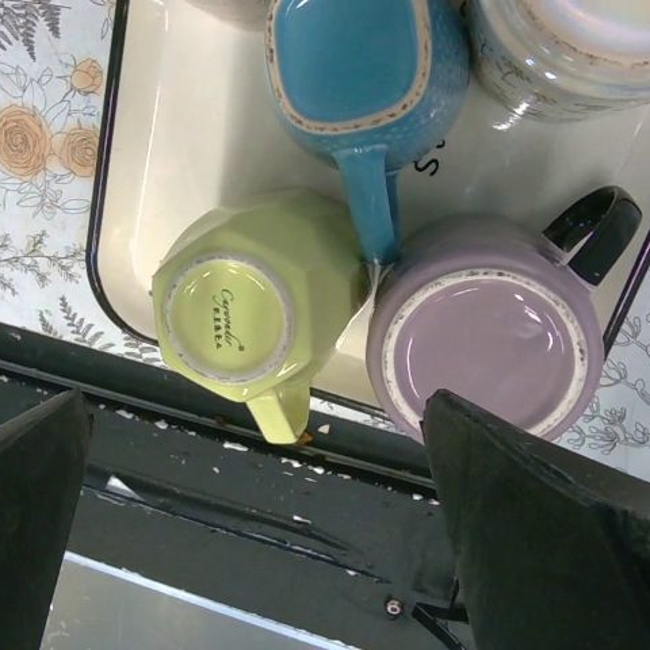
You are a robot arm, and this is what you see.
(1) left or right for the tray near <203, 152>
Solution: left
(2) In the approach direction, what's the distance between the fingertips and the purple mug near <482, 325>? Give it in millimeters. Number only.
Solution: 54
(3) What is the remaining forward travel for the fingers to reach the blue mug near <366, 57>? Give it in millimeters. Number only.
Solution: 96
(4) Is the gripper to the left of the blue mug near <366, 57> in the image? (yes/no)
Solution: yes
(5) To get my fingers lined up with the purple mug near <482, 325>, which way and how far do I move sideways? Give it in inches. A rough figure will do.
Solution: 3 right
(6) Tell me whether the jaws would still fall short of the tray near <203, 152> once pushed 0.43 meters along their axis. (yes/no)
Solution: no
